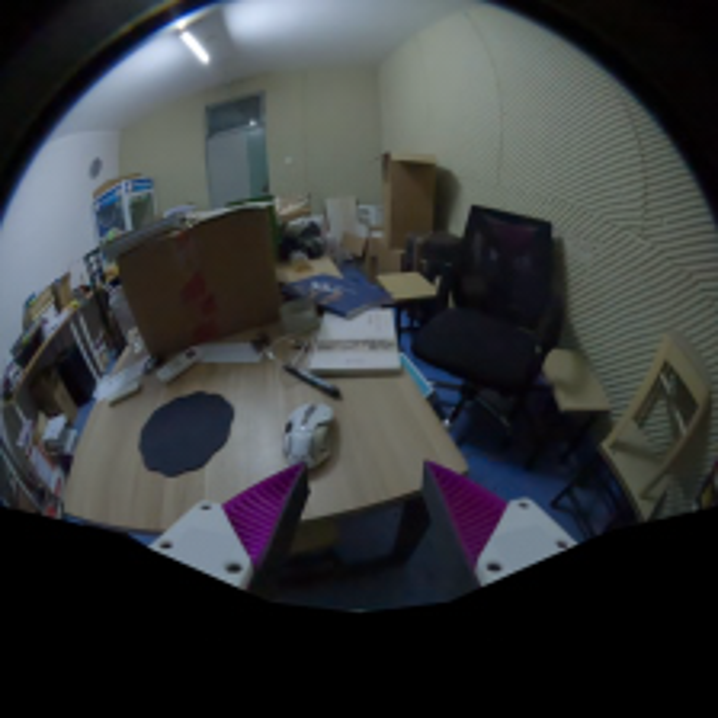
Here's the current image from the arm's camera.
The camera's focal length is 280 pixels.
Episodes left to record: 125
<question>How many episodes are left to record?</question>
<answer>125 episodes</answer>
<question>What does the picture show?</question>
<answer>A wide-angle view of a cluttered room, with a gripper in front of a wooden desk holding a mouse, a dark round mat and a cardboard box.</answer>
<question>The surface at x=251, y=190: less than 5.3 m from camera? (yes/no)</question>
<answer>yes</answer>
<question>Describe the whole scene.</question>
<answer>A gripper with purple inner fingers faces a light wooden desk with a white mouse, a dark mat, a pen-like object and a large cardboard box on it. To the right are a black office chair and a pale wooden chair beside a ridged wall. Crowded shelves stand on the left, and a door is visible at the back of the room.</answer>
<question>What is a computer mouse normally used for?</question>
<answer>It is used to move a pointer and click on things on a computer screen.</answer>
